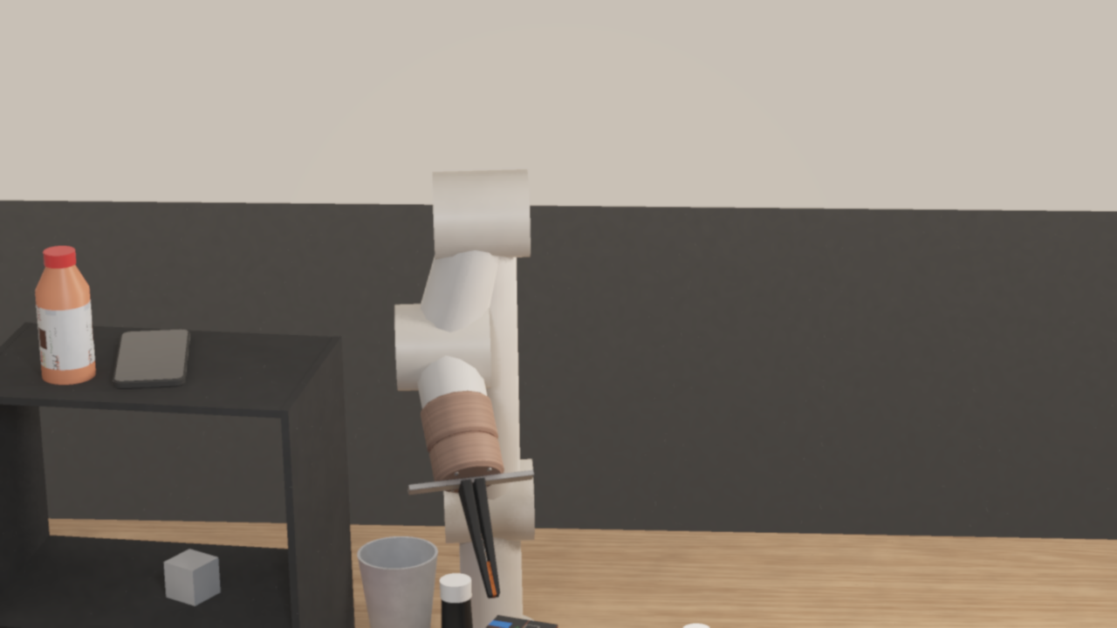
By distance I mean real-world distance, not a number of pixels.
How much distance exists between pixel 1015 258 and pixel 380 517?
2.059 meters

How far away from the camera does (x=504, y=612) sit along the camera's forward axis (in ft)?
10.881

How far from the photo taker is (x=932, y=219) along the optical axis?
742.7cm

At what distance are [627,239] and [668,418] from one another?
1.189m

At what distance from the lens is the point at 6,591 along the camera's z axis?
299.2cm

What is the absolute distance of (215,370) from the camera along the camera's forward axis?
2906 mm

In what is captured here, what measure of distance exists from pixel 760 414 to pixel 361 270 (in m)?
1.319

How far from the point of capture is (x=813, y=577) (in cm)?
356.3

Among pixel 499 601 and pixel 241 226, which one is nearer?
pixel 499 601

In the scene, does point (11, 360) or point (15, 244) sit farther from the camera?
point (15, 244)

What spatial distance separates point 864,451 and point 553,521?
703 mm

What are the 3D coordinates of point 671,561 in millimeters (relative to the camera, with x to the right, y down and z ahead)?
(137, 299, 3616)

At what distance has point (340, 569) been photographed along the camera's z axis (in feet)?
9.927

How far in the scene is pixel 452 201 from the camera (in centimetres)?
304.4

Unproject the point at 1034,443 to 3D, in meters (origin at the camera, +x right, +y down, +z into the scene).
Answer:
(0.961, 0.262, 6.037)

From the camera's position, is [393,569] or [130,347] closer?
[130,347]

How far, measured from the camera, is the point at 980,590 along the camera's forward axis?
11.557ft
